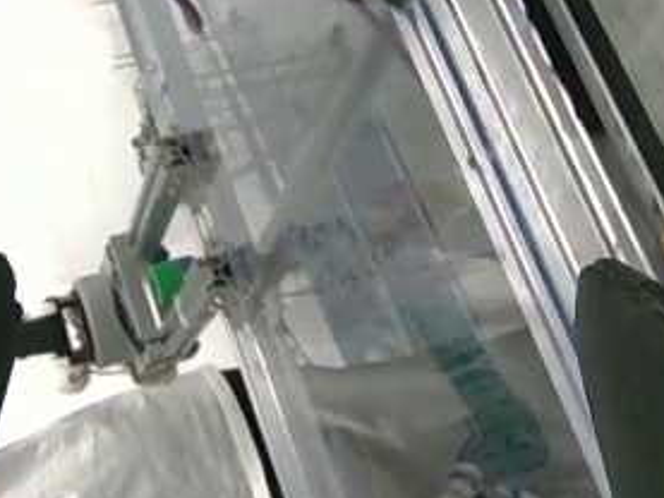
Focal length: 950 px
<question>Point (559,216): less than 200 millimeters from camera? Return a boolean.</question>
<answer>False</answer>
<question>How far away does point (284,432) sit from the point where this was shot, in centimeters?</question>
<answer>84.5</answer>
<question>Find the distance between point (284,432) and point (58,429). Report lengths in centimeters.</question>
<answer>44.3</answer>
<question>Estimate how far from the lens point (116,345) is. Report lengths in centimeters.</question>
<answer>108.3</answer>
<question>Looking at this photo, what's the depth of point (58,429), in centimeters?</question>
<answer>117.4</answer>
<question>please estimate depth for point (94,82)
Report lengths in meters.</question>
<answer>2.729</answer>
